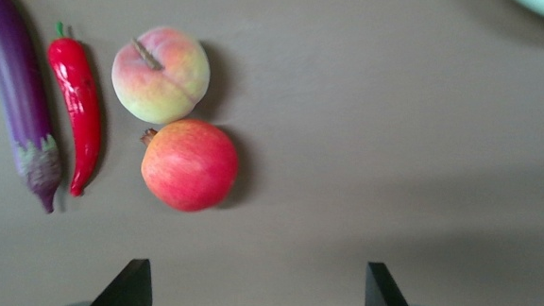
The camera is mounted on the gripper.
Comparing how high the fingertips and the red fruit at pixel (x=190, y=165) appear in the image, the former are lower.
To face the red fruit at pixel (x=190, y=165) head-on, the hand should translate 61 millimeters to the left and 25 millimeters up.
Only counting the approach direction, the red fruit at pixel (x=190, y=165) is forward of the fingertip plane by 118 millimeters.
